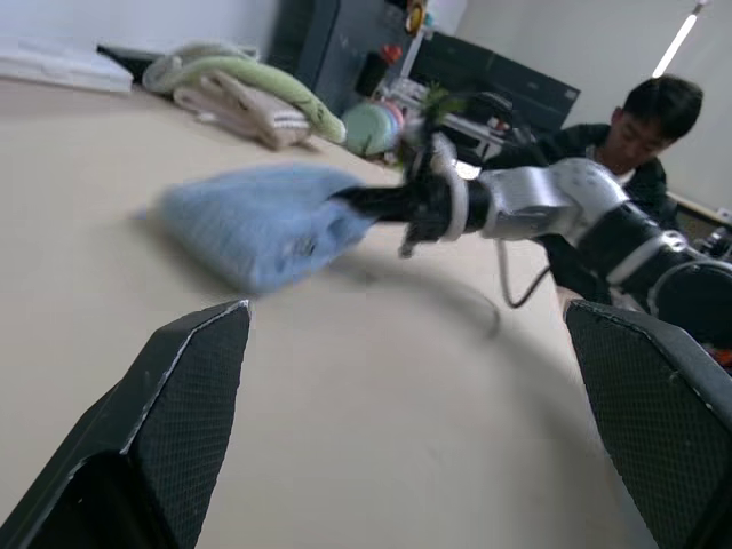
Input: What depth would a depth sensor at the camera report for the person at pixel <622, 143>?
A) 120 centimetres B) 72 centimetres
Output: A
Input: From the camera, how far is the point at <706, 388>?
A) 6 centimetres B) 23 centimetres C) 12 centimetres
Output: A
Input: Looking at this photo, what's the depth of the point at <626, 339>?
A) 13 centimetres B) 8 centimetres
Output: B
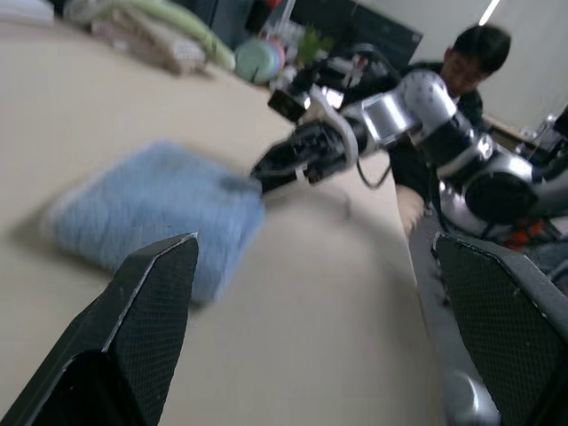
Input: What depth would a depth sensor at the camera report for the point at <331, 305>?
A) 55 centimetres B) 7 centimetres C) 14 centimetres D) 28 centimetres
Output: D
Input: From the camera, how far is the person at pixel <466, 74>?
A) 118 centimetres B) 432 centimetres C) 825 centimetres D) 226 centimetres
Output: A
Input: Looking at this photo, what's the depth of the point at <413, 289>?
A) 35 centimetres B) 100 centimetres C) 50 centimetres D) 70 centimetres
Output: A
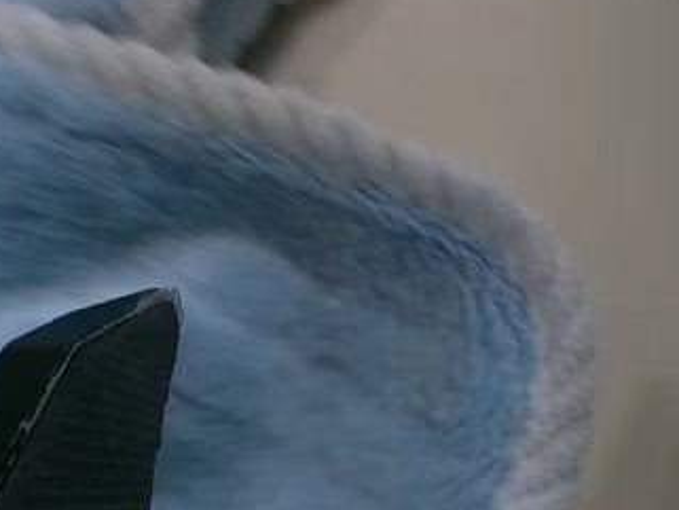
Input: What depth would a depth sensor at the camera report for the point at <68, 261>?
A) 24 centimetres B) 11 centimetres
Output: B
Input: From the camera, how far is the point at <295, 98>?
A) 10 centimetres B) 19 centimetres
Output: A
Input: Looking at this photo, what's the depth of the point at <45, 479>?
A) 15 centimetres B) 31 centimetres C) 7 centimetres D) 3 centimetres
Output: C
